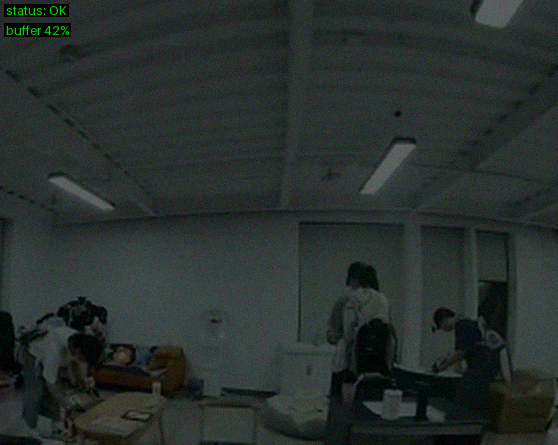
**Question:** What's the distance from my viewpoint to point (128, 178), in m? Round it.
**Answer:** 3.8 metres.

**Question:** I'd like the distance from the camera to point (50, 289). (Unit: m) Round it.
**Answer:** 4.3 metres.

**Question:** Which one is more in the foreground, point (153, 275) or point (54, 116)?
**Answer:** Point (54, 116).

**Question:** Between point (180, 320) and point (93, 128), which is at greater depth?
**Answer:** Point (180, 320).

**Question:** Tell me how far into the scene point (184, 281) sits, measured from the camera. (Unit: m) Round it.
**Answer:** 4.6 metres.

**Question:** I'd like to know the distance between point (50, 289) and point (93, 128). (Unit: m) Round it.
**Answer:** 3.4 metres.

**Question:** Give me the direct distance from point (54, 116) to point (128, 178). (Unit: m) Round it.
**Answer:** 1.6 metres.

